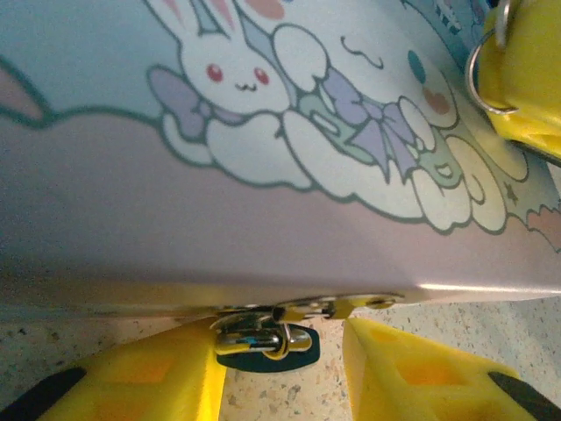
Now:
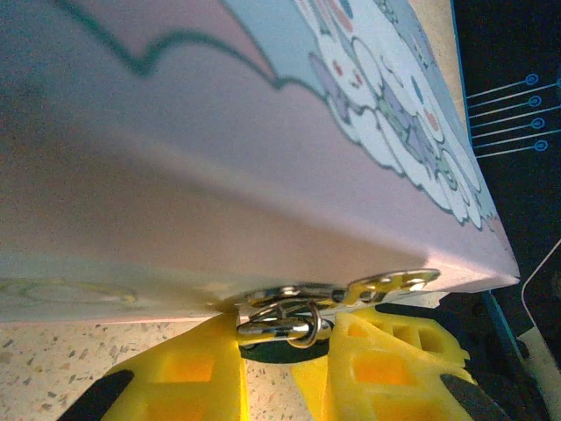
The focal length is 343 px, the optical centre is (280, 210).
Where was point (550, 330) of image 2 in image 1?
out of view
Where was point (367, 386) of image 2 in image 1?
on the gripper
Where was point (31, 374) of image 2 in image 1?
out of view
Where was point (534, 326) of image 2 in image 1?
out of view
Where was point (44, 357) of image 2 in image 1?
out of view
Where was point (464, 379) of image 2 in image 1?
on the gripper
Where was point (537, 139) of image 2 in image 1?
out of view
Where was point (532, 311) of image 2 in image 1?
out of view
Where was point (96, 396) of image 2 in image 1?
on the gripper
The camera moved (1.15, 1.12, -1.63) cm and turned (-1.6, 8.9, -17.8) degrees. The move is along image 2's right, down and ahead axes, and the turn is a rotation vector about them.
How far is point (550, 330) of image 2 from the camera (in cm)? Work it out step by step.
In image 1: out of view, so can't triangulate
Depth by eye ≈ 12.7 cm
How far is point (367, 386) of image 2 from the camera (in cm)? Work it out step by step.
In image 1: it moves with the camera, so can't triangulate
Depth by eye ≈ 6.0 cm
